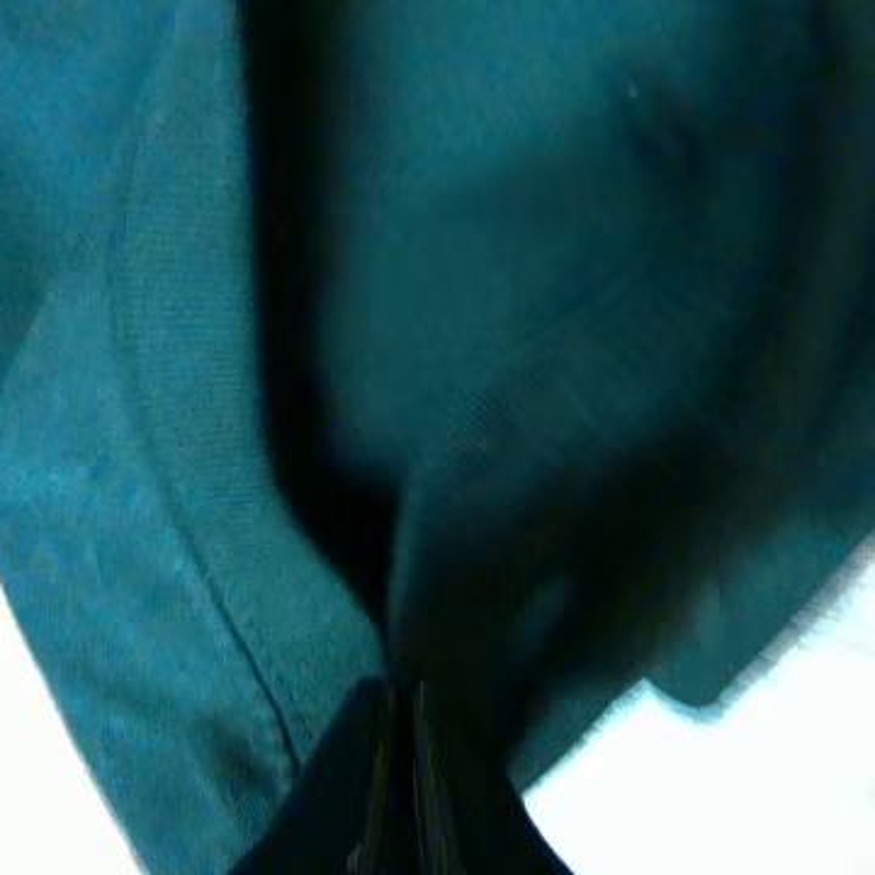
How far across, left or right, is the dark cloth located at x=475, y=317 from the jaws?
1.5 cm right.

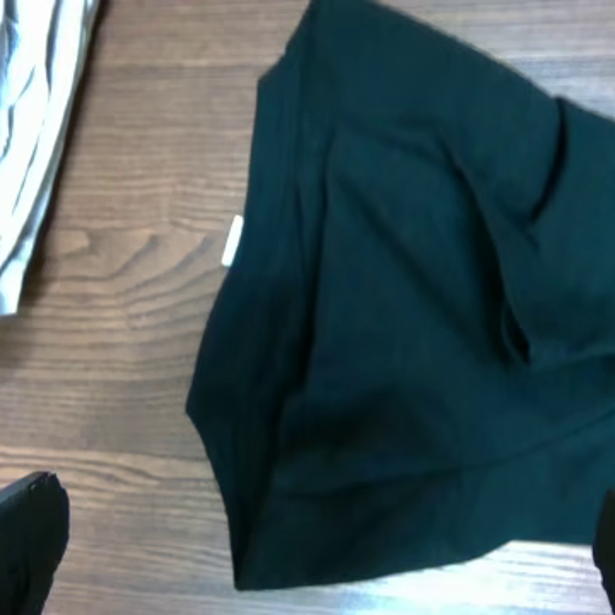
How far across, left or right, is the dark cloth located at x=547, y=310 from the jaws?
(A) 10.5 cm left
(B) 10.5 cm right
B

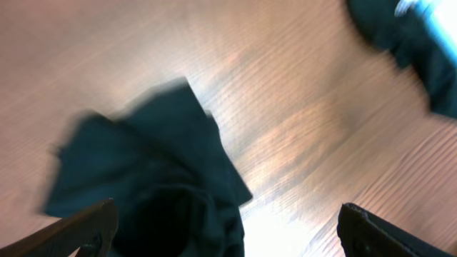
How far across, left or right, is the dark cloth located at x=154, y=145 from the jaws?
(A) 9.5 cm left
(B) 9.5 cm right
A

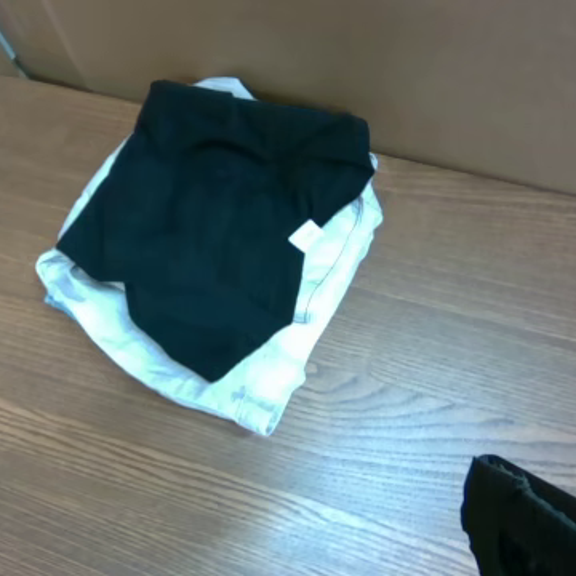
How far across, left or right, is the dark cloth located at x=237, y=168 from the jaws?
1.6 cm right.

